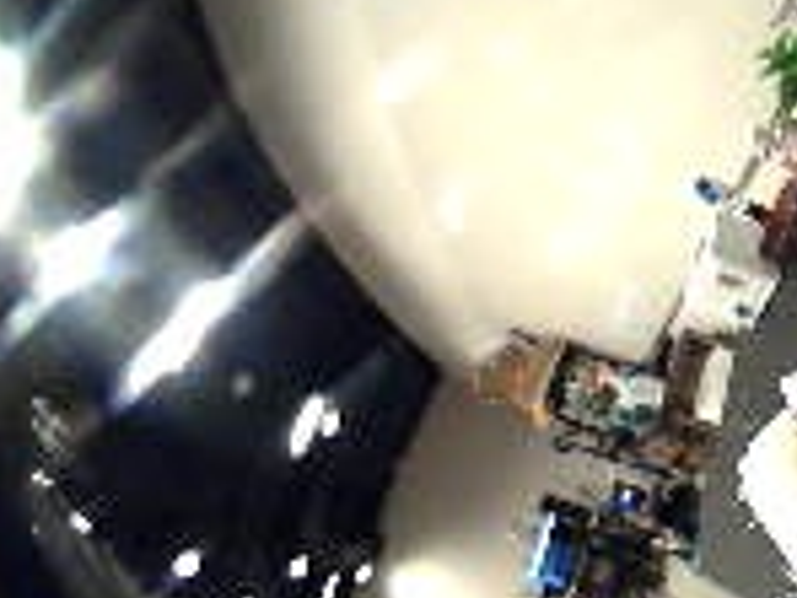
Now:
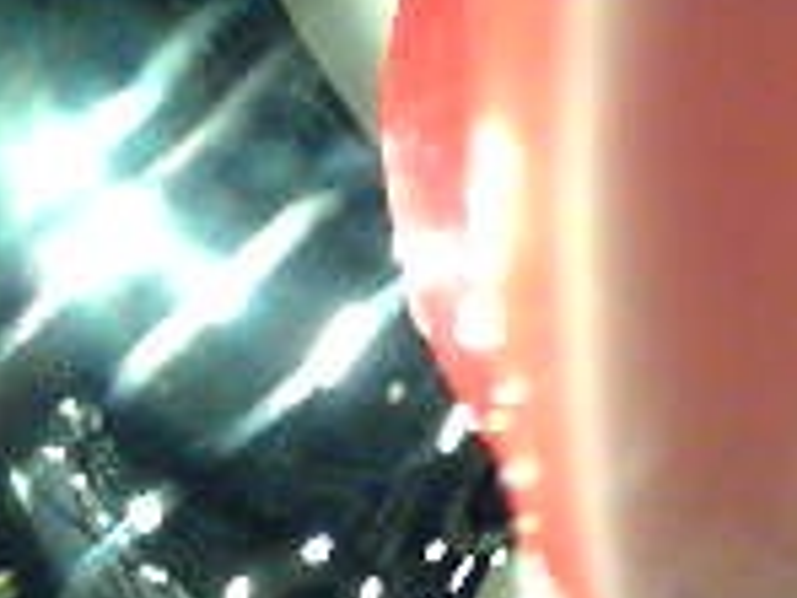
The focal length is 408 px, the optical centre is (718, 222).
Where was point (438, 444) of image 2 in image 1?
[289, 446]
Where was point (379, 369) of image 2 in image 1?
[227, 358]
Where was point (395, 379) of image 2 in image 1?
[244, 371]
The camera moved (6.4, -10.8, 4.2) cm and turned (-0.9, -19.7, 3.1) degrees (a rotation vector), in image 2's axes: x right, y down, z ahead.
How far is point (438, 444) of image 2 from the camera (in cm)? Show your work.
In image 1: (289, 446)
Lens distortion: too large to triangulate
Depth by eye ≈ 346.5 cm
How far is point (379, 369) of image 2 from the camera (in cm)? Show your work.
In image 1: (227, 358)
Lens distortion: too large to triangulate
Depth by eye ≈ 290.0 cm
